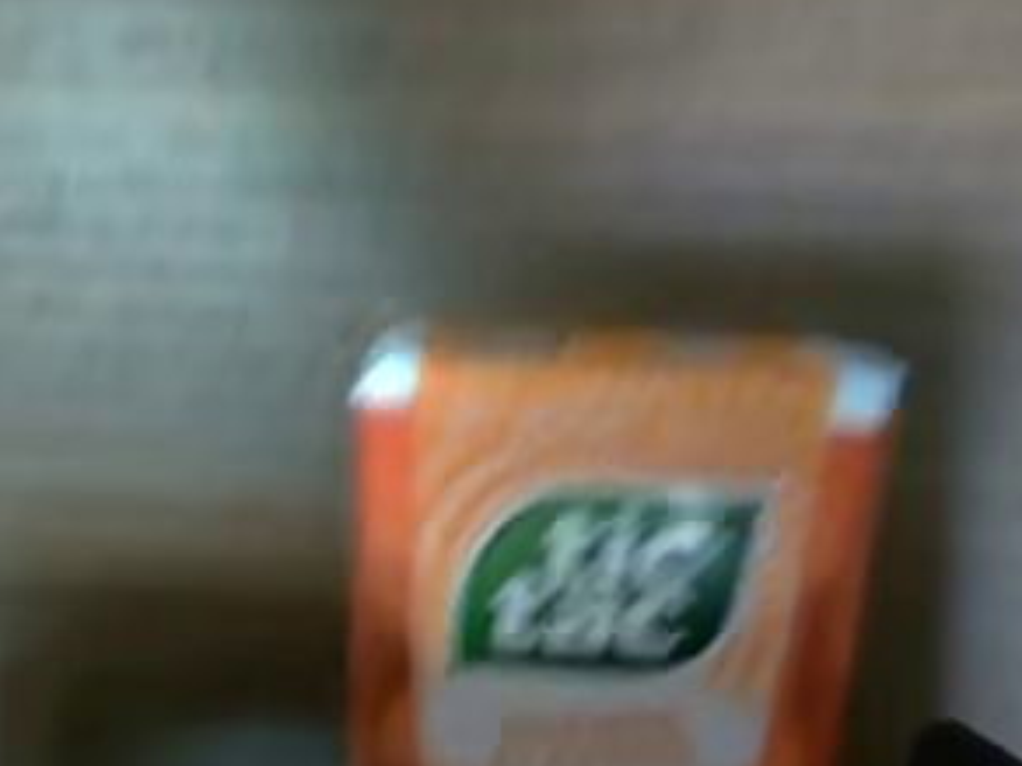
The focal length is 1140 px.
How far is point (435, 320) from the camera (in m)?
0.09
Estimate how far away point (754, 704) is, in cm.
8.4
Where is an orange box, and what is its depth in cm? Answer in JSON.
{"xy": [621, 484], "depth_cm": 8.1}
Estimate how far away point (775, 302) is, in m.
0.09
